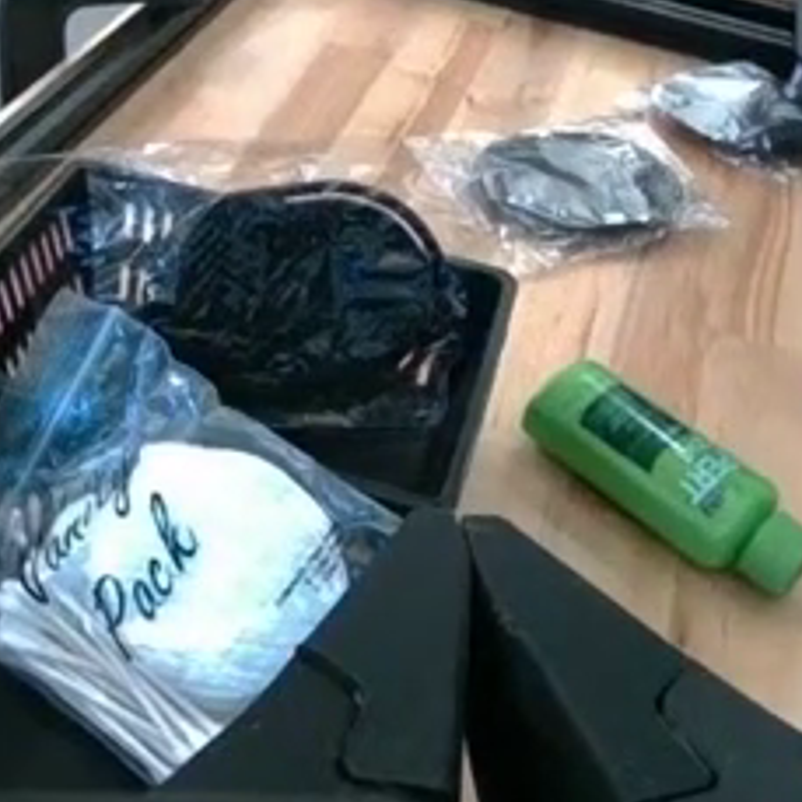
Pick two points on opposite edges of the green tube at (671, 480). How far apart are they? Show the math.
Actual size ≈ 3.5 cm
Opposite edges: (642, 523), (702, 437)
Apparent size = √((702 − 642)² + (523 − 437)²) = 105 px
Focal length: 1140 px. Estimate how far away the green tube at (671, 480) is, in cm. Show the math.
Distance from the camera = focal length × actual size ÷ apparent size = 1140 × 3.5 ÷ 105 = 38.0 cm
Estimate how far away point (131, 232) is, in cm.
34.8
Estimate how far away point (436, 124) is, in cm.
56.8
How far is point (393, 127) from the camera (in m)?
0.559
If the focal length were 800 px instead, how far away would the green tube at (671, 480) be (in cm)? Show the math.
Distance from the camera = focal length × actual size ÷ apparent size = 800 × 3.5 ÷ 105 = 26.7 cm
